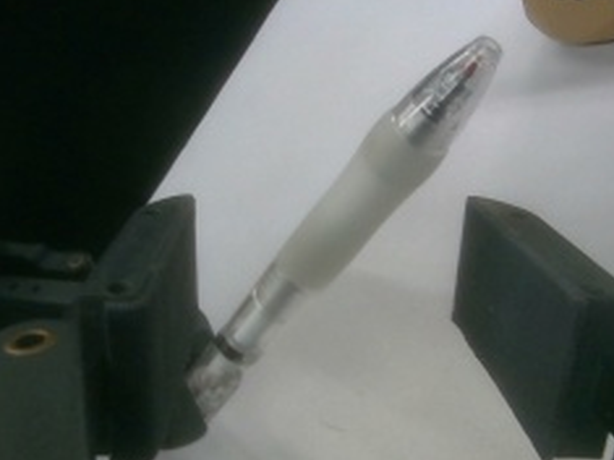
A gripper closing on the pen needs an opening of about 1.0 centimeters.
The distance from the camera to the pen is 8.4 centimeters.
